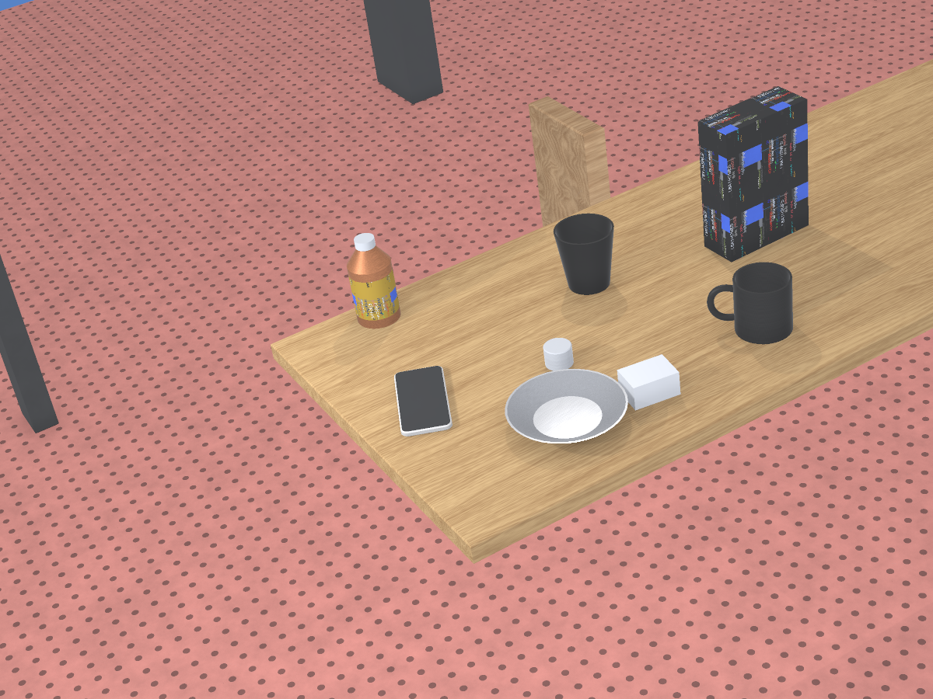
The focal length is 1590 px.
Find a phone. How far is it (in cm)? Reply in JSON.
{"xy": [422, 401], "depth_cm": 218.7}
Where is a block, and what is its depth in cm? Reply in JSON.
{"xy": [649, 381], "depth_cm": 210.8}
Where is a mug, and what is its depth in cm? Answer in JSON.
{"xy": [759, 303], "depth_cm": 216.9}
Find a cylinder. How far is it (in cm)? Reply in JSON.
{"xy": [558, 354], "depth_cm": 219.9}
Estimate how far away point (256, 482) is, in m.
3.615
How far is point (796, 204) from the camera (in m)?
2.410
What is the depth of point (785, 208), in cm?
240.1
